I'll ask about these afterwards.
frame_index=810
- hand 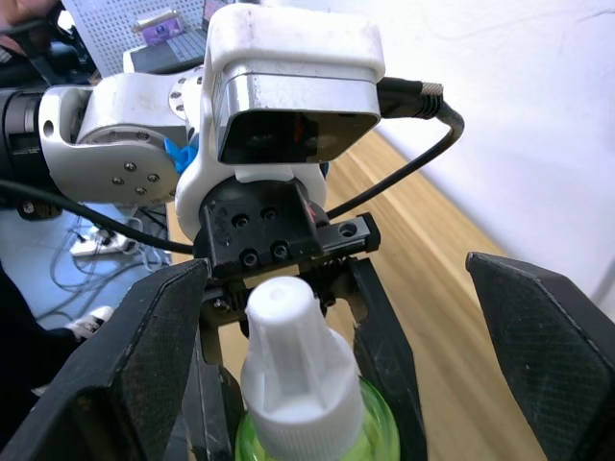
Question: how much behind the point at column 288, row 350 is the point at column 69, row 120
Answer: I'd say 4.0 inches.

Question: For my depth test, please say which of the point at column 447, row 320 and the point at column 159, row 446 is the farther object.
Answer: The point at column 447, row 320.

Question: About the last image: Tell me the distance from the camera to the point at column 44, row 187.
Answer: Close to 7.6 inches.

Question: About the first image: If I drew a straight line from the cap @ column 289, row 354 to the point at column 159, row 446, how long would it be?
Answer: About 1.3 inches, straight-line.

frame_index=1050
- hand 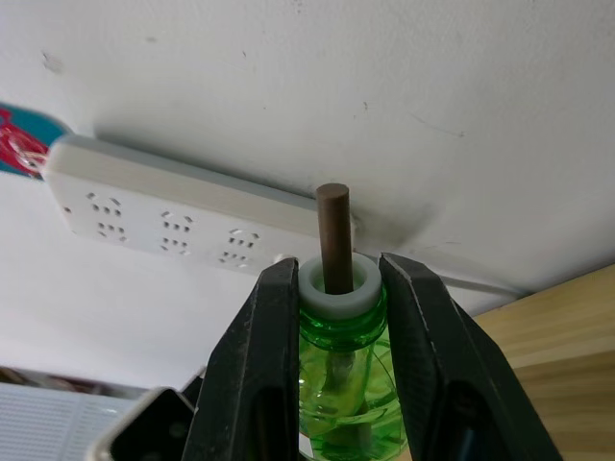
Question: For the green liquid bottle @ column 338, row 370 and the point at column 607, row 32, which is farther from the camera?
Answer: Looks like the point at column 607, row 32.

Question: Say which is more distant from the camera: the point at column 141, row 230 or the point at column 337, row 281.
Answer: It's the point at column 141, row 230.

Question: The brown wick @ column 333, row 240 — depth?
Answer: 3.3 inches or so.

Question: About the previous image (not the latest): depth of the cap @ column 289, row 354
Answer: Roughly 3.5 inches from the viewpoint.

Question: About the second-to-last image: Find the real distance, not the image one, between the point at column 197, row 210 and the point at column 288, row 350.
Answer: roughly 3.6 inches

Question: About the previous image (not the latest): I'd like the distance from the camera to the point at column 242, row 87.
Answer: It's about 3.4 inches away.

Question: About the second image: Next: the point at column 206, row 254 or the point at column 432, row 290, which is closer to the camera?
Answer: It looks like the point at column 432, row 290 is nearer.

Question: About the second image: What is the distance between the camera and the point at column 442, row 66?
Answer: The depth is 6.0 inches.

